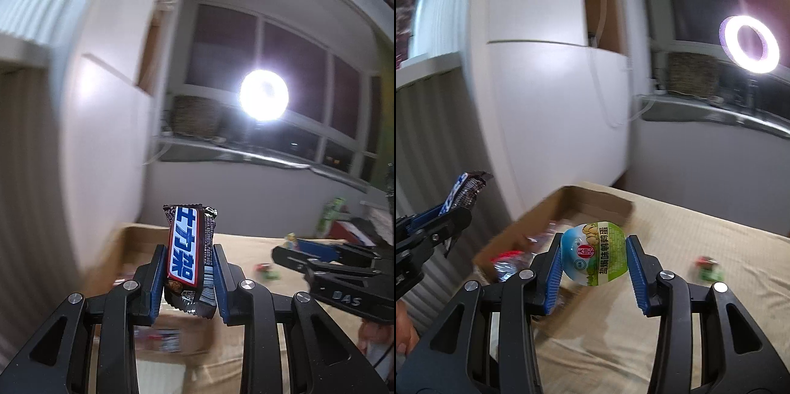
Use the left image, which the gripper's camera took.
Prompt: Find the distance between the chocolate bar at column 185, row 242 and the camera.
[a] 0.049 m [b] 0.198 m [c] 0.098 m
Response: c

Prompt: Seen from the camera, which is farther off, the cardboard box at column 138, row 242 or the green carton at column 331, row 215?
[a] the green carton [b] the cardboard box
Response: a

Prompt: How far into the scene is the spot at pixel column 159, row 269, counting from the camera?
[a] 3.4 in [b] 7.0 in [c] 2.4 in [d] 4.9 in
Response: a

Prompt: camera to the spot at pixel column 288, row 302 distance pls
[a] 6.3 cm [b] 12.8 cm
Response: a

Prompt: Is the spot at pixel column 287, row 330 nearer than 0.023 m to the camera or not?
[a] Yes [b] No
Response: b

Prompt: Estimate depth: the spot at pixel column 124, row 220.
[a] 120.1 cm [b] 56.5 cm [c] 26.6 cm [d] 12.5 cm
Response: b

